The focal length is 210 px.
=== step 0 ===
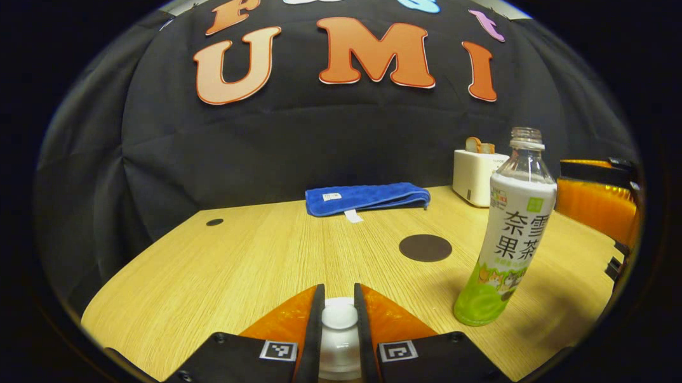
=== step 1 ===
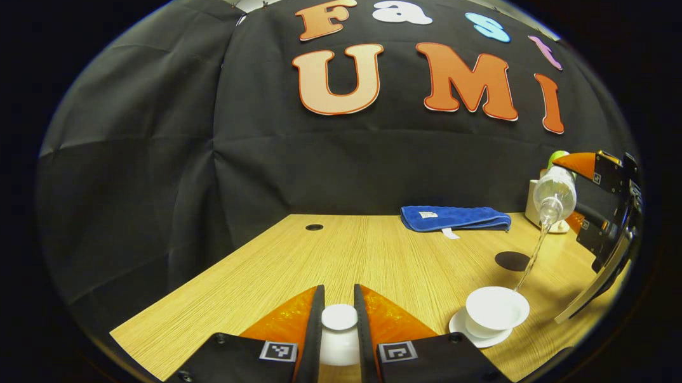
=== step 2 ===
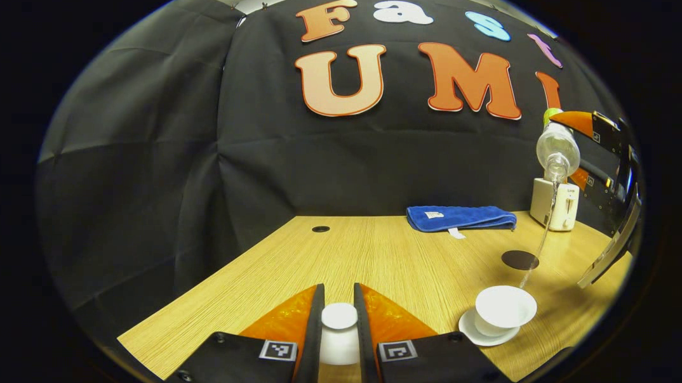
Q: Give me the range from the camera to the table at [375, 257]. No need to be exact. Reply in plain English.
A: The camera sees the table at [375, 257] at a depth of 42 cm.
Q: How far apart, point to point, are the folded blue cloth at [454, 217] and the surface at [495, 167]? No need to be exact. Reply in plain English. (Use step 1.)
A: Between the folded blue cloth at [454, 217] and the surface at [495, 167], the distance is 27 cm.
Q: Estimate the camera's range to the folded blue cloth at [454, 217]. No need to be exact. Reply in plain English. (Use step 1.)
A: Seen from the camera, the folded blue cloth at [454, 217] lies at a depth of 55 cm.
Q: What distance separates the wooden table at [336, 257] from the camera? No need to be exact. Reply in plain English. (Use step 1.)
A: The z-distance from the camera to the wooden table at [336, 257] is 42 cm.
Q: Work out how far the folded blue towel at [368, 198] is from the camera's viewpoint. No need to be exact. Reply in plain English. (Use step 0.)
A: The z-distance from the camera to the folded blue towel at [368, 198] is 56 cm.
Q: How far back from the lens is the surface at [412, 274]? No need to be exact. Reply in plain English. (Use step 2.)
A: Judging by eye, the surface at [412, 274] is 33 cm from the camera.
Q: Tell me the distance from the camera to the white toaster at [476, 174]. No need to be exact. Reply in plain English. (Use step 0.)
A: The distance between the camera and the white toaster at [476, 174] comes out to 47 cm.
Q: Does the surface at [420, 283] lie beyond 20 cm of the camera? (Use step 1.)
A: yes
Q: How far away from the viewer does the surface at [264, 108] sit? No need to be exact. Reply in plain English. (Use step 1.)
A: The surface at [264, 108] lies at roughly 64 cm from the camera.
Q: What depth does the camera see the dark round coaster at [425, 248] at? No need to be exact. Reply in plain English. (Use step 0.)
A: The dark round coaster at [425, 248] appears at a camera distance of 33 cm.
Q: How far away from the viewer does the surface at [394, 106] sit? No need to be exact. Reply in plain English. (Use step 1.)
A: The surface at [394, 106] lies at roughly 59 cm from the camera.
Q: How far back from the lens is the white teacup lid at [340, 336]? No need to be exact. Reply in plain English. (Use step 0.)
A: The depth of the white teacup lid at [340, 336] is 9 cm.
